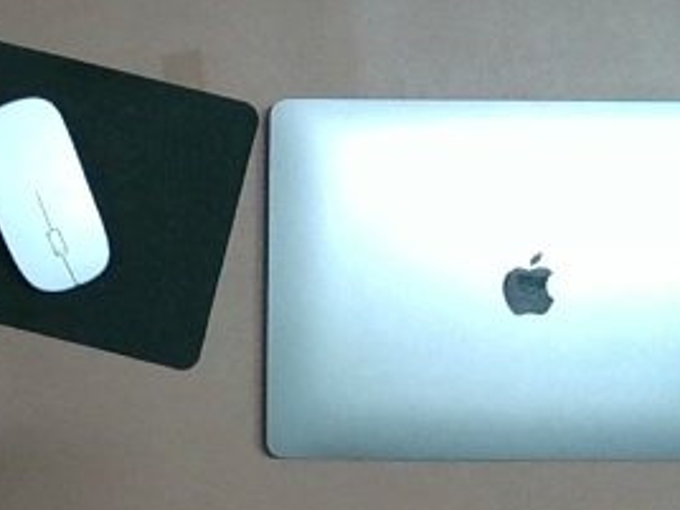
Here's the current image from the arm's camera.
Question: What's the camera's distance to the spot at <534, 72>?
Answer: 0.606 metres

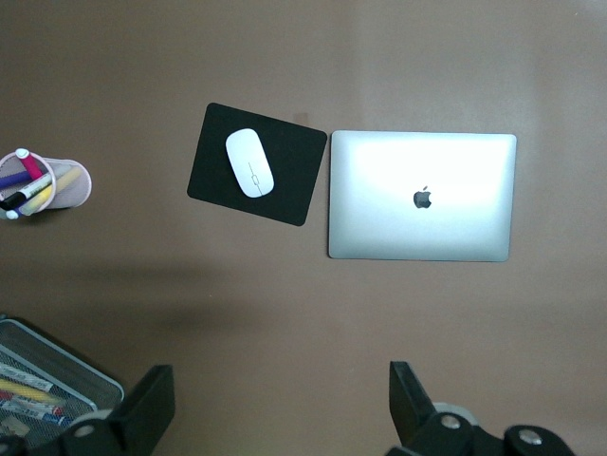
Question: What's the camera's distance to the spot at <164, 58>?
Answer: 0.604 metres

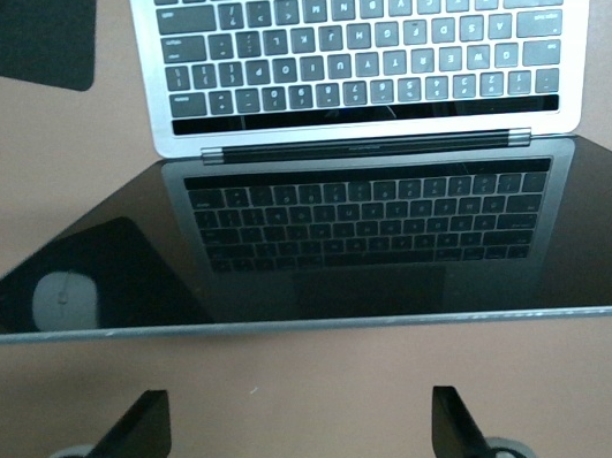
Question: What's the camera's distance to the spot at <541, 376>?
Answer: 0.358 metres

